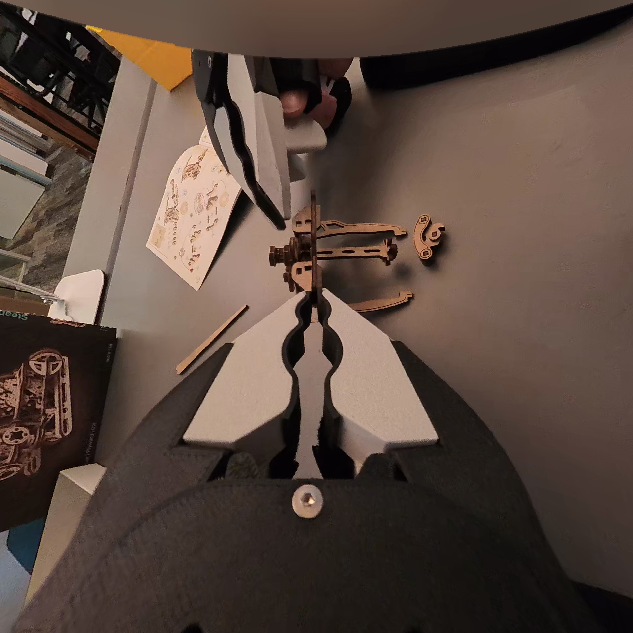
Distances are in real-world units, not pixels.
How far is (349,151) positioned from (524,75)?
12.1 cm

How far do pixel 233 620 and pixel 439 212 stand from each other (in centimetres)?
20.7

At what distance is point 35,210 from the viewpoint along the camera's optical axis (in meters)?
3.084

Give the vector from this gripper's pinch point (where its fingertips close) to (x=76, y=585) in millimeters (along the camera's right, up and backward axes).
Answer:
(-38, -58, 109)

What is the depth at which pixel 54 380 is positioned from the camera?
0.281 meters

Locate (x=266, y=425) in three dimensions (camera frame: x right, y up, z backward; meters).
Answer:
(-0.013, -0.028, -0.068)

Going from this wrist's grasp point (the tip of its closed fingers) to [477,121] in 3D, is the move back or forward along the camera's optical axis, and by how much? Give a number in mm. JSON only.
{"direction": "forward", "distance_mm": 29}

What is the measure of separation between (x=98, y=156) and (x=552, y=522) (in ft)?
2.547

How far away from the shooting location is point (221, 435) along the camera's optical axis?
0.215 ft

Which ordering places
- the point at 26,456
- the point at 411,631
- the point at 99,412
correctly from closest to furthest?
the point at 411,631
the point at 26,456
the point at 99,412

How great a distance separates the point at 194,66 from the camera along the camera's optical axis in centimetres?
19.9

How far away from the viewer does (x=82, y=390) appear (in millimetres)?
303

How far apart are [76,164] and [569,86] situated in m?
3.909

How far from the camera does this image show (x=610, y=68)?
5.97 inches

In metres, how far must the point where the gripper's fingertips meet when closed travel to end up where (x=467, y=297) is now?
0.094

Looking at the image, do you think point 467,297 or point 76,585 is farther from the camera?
point 467,297

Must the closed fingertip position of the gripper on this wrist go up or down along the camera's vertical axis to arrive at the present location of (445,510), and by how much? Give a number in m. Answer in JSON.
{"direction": "down", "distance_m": 0.050}

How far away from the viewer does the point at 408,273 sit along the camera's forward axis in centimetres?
18.3

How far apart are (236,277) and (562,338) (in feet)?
0.807

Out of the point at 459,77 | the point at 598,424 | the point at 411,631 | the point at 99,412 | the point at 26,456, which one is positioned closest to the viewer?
the point at 411,631

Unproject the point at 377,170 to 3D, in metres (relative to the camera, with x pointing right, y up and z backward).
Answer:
(0.049, 0.116, -0.211)

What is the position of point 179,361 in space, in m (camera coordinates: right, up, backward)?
(-0.143, -0.046, -0.276)

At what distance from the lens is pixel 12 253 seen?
2.663 metres

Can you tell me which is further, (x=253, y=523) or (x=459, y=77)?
(x=459, y=77)

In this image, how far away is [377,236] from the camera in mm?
198

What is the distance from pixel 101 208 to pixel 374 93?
0.474m
